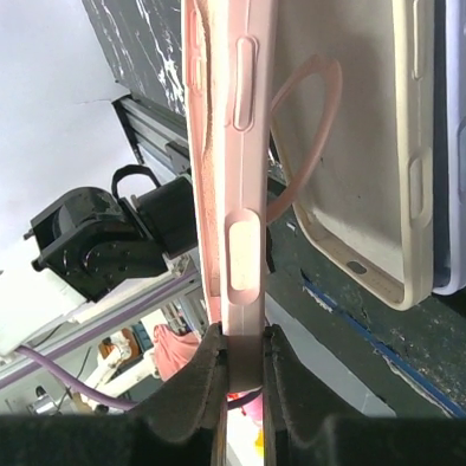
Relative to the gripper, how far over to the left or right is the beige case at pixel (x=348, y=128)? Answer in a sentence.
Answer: I need to move sideways to line up with the beige case at pixel (x=348, y=128), and the move is 3.4cm to the right.
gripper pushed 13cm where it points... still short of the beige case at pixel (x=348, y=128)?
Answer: no
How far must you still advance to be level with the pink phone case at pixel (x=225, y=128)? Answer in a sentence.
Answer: Counting only the direction the gripper points, the pink phone case at pixel (x=225, y=128) is ahead of the jaw tips by 0.7cm.
